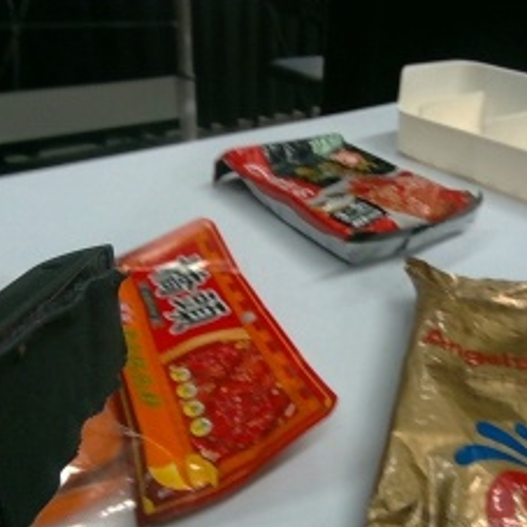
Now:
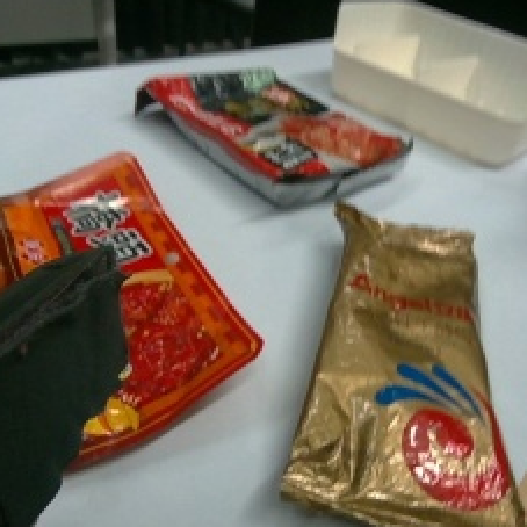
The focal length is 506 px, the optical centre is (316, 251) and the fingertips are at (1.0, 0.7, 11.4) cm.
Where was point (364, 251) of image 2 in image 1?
[436, 306]
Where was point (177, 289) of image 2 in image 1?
[253, 346]
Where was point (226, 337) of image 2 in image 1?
[301, 394]
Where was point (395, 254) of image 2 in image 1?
[469, 308]
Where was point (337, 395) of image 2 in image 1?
[414, 454]
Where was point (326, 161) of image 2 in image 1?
[395, 218]
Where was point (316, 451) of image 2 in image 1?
[394, 513]
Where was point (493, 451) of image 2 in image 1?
out of view
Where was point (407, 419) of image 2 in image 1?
[490, 481]
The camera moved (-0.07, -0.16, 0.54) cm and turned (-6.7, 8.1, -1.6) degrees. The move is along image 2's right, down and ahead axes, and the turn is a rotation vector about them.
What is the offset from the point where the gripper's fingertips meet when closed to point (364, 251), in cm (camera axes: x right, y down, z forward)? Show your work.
In image 1: (436, 306)
Lens distortion: small
With the camera's turn undone = (436, 306) rotated by (6.7, -8.1, 1.6) degrees = (361, 248)
Parallax in x = 361 - 364 = -3 px, too small to triangulate
Depth ≈ 26.8 cm
Right of the camera = (x - centre x) × depth / focal length = (364 - 316) × 26.8 / 506 = 2.5 cm
Down from the camera = (y - centre y) × depth / focal length = (251 - 251) × 26.8 / 506 = 0.0 cm
From the fingertips = (right, down, depth) - fingertips = (2.5, 0.0, 26.8) - (1.0, 0.7, 11.4) = (1.5, -0.7, 15.4) cm
If I closed now, would that point be between the fingertips? no
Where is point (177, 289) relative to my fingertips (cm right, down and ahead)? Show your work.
In image 1: (253, 346)
Lens distortion: small
With the camera's turn undone = (253, 346) rotated by (6.7, -8.1, 1.6) degrees = (178, 285)
Parallax in y = 285 - 289 = -4 px, too small to triangulate
Depth ≈ 24.9 cm
Right of the camera = (x - centre x) × depth / focal length = (177 - 316) × 24.9 / 506 = -6.8 cm
Down from the camera = (y - centre y) × depth / focal length = (289 - 251) × 24.9 / 506 = 1.9 cm
From the fingertips = (right, down, depth) - fingertips = (-6.8, 1.9, 24.9) - (1.0, 0.7, 11.4) = (-7.8, 1.2, 13.5) cm
If I closed now, would that point be between the fingertips? no
